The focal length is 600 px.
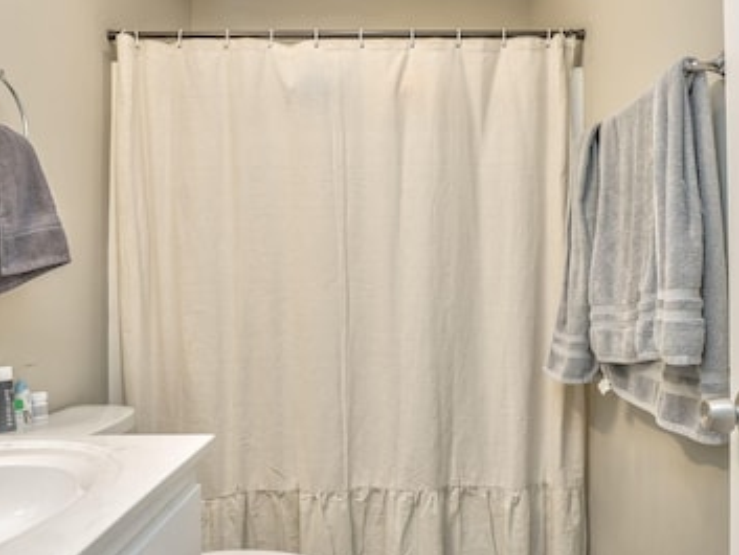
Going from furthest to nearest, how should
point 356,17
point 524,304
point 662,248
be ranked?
point 356,17
point 524,304
point 662,248

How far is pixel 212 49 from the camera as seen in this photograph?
195cm

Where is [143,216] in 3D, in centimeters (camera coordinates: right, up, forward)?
(-71, 19, 193)

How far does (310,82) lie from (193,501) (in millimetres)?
1348

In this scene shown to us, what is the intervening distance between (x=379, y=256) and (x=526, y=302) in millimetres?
484

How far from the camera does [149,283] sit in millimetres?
1940

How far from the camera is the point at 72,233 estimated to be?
5.80 feet

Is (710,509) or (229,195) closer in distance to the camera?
(710,509)

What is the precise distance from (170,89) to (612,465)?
5.79ft

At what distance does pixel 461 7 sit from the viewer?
2.71 meters

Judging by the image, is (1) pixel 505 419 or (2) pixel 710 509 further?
(1) pixel 505 419

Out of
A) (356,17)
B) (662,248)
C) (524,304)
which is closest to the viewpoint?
(662,248)

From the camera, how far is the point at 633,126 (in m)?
1.34

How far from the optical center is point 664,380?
1.21m

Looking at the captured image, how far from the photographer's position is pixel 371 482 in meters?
1.90

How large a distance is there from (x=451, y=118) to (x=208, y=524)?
149 centimetres

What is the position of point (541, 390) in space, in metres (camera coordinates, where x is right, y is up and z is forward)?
(0.55, -0.36, 1.88)

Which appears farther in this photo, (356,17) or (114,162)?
(356,17)

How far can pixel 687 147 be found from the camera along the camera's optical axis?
1.11 m

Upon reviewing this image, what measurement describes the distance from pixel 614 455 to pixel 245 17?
2.35m

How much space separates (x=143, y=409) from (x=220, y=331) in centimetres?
33

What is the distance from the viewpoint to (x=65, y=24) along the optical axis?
1715 mm

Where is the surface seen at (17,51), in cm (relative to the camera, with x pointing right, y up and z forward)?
(-85, 55, 151)
